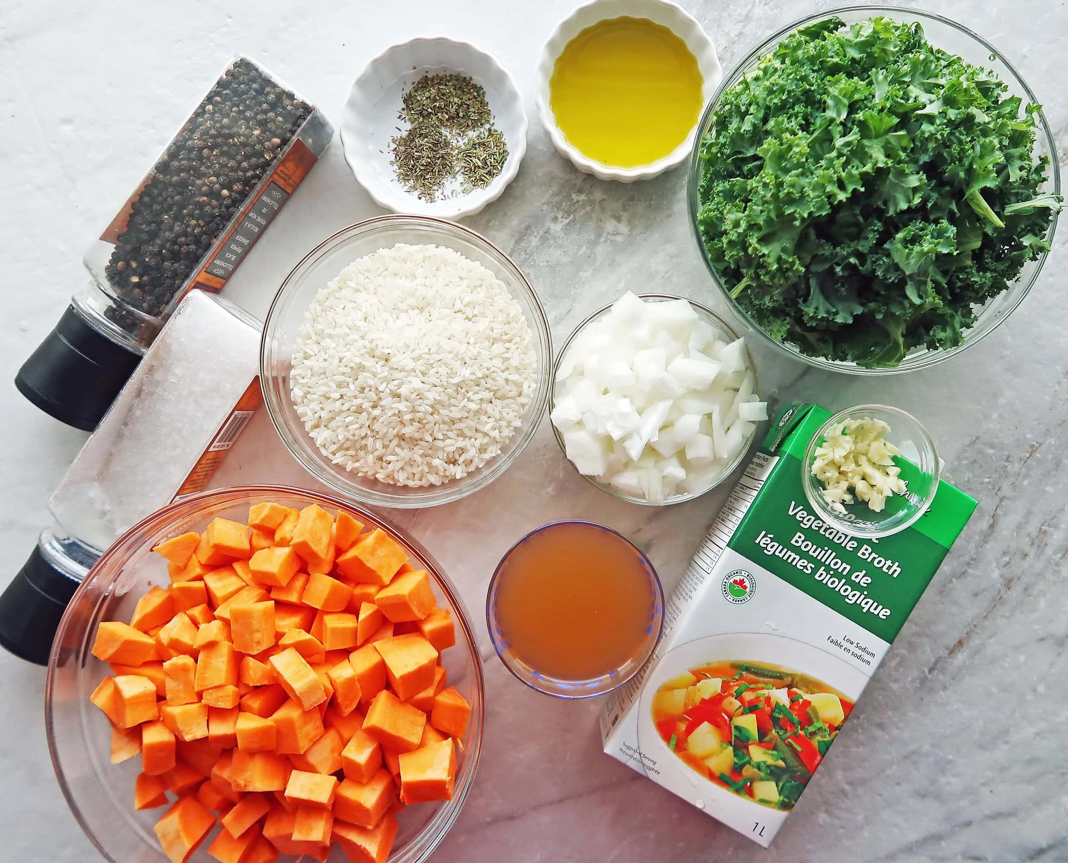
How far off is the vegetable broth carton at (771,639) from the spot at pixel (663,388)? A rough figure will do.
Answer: About 127 mm
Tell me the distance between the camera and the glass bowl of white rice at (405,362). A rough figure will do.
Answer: About 468 mm
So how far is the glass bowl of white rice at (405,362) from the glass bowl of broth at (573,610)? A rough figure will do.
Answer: About 146 mm
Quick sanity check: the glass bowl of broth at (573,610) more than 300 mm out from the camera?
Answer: Yes
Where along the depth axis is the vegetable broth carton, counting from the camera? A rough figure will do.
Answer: About 463 mm
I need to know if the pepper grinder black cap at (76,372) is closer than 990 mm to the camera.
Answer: Yes
